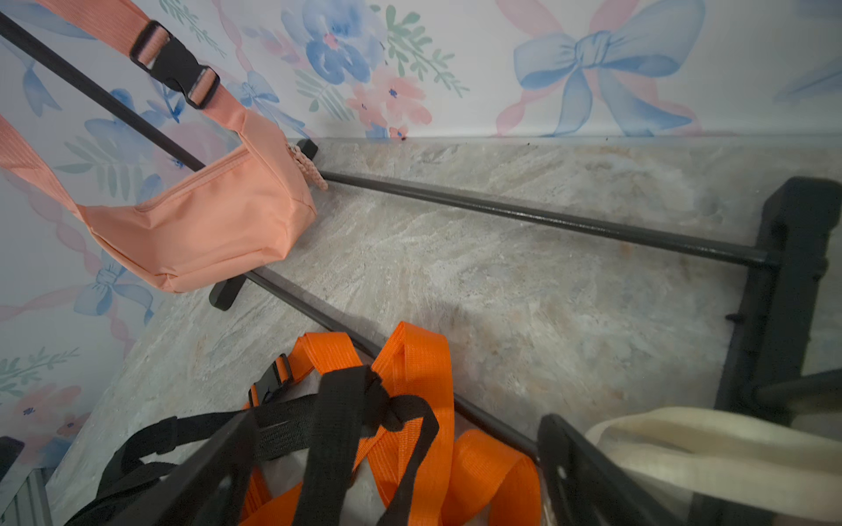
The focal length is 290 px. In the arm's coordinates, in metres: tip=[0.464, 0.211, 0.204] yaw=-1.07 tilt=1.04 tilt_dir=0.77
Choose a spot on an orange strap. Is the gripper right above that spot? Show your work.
Orange strap: pixel (475, 472)
Going straight down, the gripper lands at: (489, 438)
Offset right in the image ≈ -0.010 m
Offset up in the image ≈ -0.018 m
Image right, in the arm's axes = (cos(yaw), sin(yaw)) = (cos(-1.07), sin(-1.07)) = (0.480, -0.877)
Image up, in the arm's axes = (-sin(yaw), cos(yaw)) = (0.877, 0.480)
Move = offset right × image right + offset up × image up = -0.010 × (0.480, -0.877) + (-0.018) × (0.877, 0.480) = (-0.021, 0.000) m
New position = tip + move = (0.464, 0.211) + (-0.021, 0.000) = (0.443, 0.211) m
Distance to move = √((-0.021)² + 0.000²) = 0.021 m
Lined up (within 0.02 m)? 0.021 ≥ 0.02, so no
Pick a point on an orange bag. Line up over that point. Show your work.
Orange bag: pixel (226, 223)
Going straight down, the gripper lands at: (489, 438)
Offset right in the image ≈ -0.312 m
Offset up in the image ≈ 0.239 m
Image right, in the arm's axes = (cos(yaw), sin(yaw)) = (cos(-1.07), sin(-1.07)) = (0.480, -0.877)
Image up, in the arm's axes = (-sin(yaw), cos(yaw)) = (0.877, 0.480)
Move = offset right × image right + offset up × image up = -0.312 × (0.480, -0.877) + 0.239 × (0.877, 0.480) = (0.060, 0.388) m
New position = tip + move = (0.464, 0.211) + (0.060, 0.388) = (0.524, 0.599) m
Distance to move = √(0.060² + 0.388²) = 0.393 m
Lined up before the move (within 0.02 m)? 0.393 ≥ 0.02, so no
